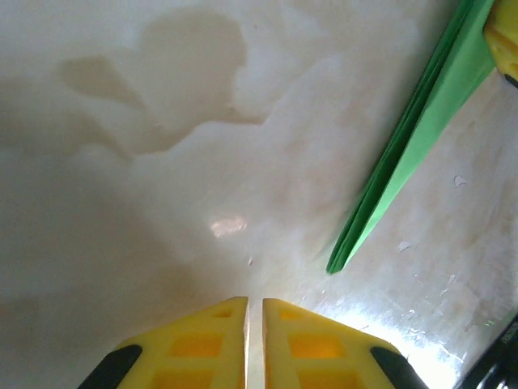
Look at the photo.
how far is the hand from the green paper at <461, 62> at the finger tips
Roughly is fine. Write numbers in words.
Five inches
